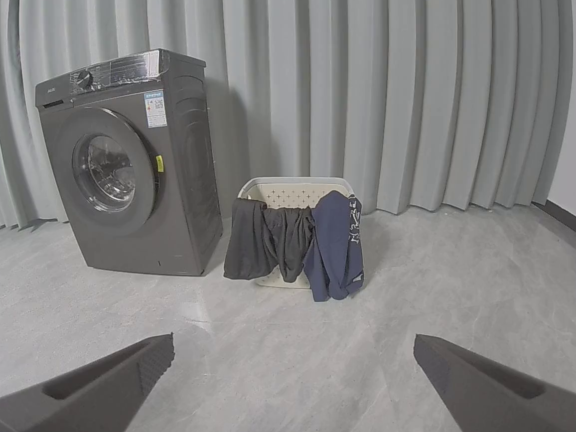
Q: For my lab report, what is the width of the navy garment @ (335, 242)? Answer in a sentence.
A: My estimate is 15.9 cm.
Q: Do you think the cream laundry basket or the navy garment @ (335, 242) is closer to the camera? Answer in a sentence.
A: The navy garment is closer.
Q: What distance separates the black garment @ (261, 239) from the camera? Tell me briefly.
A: Roughly 79.7 cm.
